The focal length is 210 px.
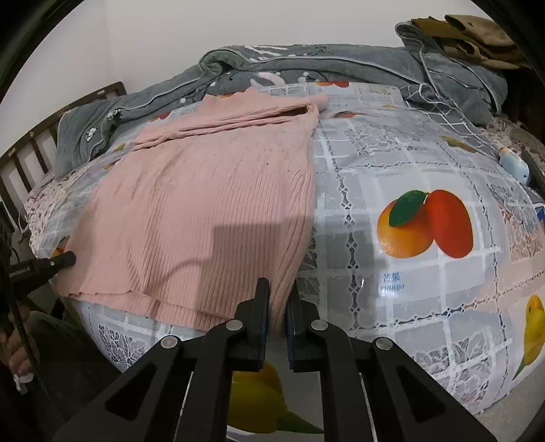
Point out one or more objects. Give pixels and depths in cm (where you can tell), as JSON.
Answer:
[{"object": "plain white wall", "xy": [238, 24]}, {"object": "big bed", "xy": [425, 163], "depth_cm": 14.0}, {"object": "grey blanket", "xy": [306, 64], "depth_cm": 41.8}]

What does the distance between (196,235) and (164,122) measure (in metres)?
0.498

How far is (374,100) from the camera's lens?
37.4cm

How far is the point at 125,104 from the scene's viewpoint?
0.540 m

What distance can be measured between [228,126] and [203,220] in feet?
0.684

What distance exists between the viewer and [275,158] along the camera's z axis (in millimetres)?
170

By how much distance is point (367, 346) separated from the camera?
6.6 cm

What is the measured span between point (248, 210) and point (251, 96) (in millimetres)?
395

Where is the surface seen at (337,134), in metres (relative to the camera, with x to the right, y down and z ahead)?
(0.067, -0.107, 0.208)

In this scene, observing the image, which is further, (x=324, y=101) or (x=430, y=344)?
(x=324, y=101)

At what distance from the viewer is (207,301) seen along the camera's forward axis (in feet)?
0.399

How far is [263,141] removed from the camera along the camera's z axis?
0.205 m

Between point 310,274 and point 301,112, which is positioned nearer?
point 310,274

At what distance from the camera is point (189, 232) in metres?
0.144

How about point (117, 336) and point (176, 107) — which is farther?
point (176, 107)

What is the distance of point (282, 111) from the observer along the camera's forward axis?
287mm

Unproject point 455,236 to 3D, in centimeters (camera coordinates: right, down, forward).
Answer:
(12.6, 0.3, 10.8)

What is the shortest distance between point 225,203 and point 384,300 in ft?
0.410
